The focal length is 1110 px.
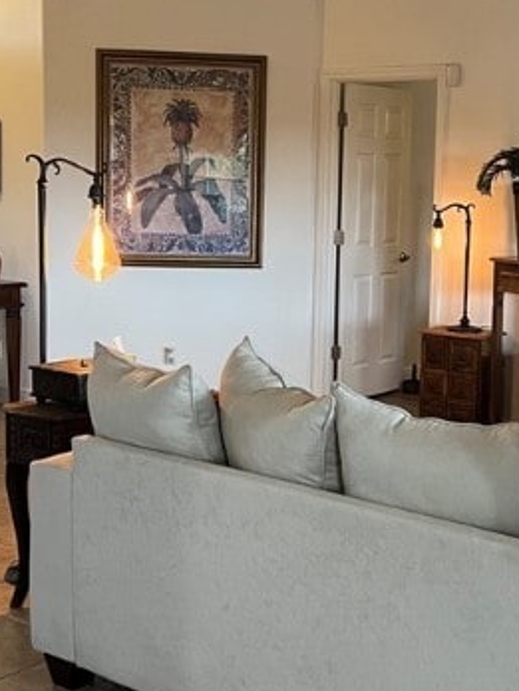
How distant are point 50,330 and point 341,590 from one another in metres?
4.45

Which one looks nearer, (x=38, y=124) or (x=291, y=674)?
(x=291, y=674)

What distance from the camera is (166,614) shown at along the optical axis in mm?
2865

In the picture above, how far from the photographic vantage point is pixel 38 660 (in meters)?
3.41

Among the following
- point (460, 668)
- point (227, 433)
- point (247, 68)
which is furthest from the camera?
point (247, 68)

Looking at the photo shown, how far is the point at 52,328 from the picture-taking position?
6619mm

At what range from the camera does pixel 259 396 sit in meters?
2.81

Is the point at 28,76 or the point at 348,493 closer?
the point at 348,493

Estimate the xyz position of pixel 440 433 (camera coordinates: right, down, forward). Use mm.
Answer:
(401, 195, 2461)

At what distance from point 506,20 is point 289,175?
5.00ft

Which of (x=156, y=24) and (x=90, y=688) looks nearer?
(x=90, y=688)

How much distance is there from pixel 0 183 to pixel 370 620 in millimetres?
5230

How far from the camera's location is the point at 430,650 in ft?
7.74

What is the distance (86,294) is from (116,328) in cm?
26

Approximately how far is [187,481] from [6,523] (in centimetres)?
218

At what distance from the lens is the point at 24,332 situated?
23.0ft

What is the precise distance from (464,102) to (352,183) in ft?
3.20

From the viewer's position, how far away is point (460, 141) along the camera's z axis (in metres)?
5.88

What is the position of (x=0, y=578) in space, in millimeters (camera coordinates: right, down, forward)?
(-926, 836, 4088)

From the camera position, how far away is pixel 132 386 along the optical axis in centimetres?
300

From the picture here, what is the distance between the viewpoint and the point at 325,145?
251 inches

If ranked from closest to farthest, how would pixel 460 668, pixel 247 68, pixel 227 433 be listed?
pixel 460 668 < pixel 227 433 < pixel 247 68

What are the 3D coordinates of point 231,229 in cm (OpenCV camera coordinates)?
(-16, -68, 645)
